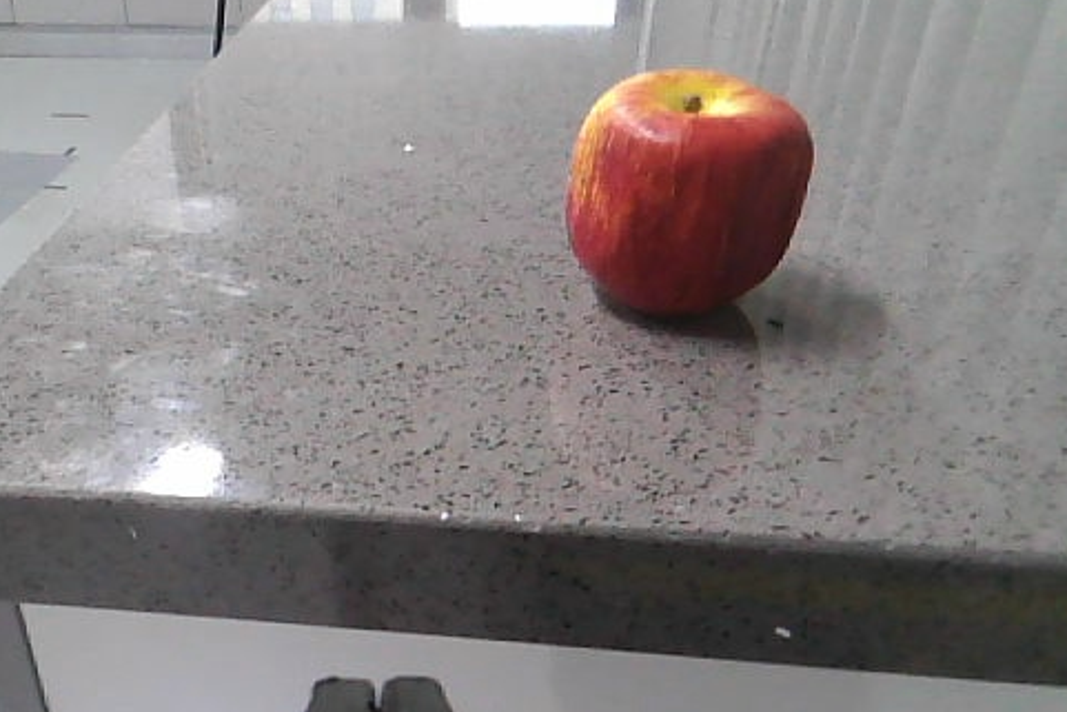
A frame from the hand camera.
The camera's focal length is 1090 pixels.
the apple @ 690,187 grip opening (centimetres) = 7
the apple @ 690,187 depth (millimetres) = 307
